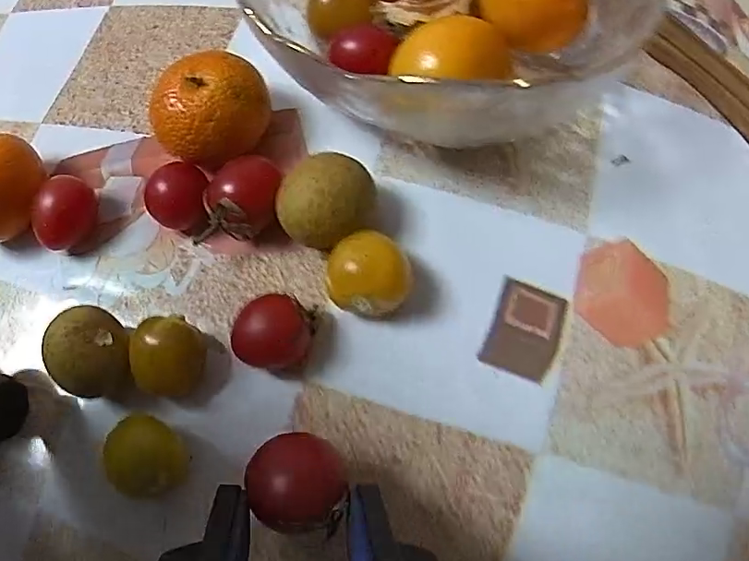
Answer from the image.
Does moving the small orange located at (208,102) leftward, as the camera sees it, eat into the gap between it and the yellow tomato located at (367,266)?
no
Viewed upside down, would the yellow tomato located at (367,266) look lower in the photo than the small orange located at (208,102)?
no
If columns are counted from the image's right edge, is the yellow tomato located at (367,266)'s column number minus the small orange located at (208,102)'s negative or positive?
negative
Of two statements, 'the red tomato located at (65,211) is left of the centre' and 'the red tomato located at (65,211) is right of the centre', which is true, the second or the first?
the first
